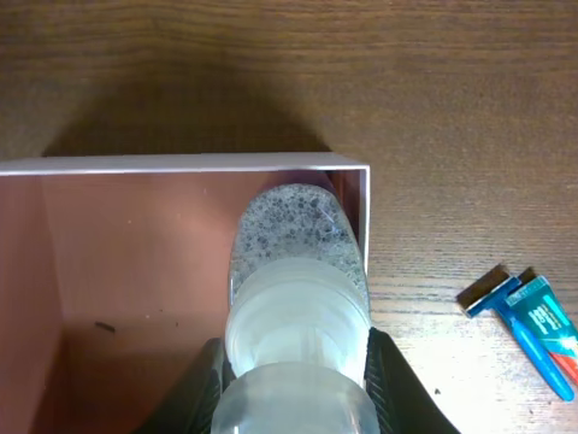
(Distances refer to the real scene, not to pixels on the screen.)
The spot at (169, 361) is how far from the spot at (397, 138)? A rough figure will do. Tell me briefly. Answer: It comes to 23 cm.
How much more distant than the spot at (17, 267) is the spot at (93, 380)? A rough figure will do. Tell me briefly. Answer: 6 cm.
What depth does the camera see the spot at (397, 138) at? A rough figure will do. Tell me briefly. Answer: Depth: 26 cm.
depth from camera for the spot at (169, 361)
A rough figure will do. Tell me briefly. Answer: Maybe 28 cm.
What distance separates the spot at (17, 267) from the spot at (449, 203)? A rough figure will do. Tell me briefly. Answer: 27 cm or so.
The spot at (449, 203) is how far from the camera? A rough figure will do. Tell me briefly. Answer: 27 cm or so.
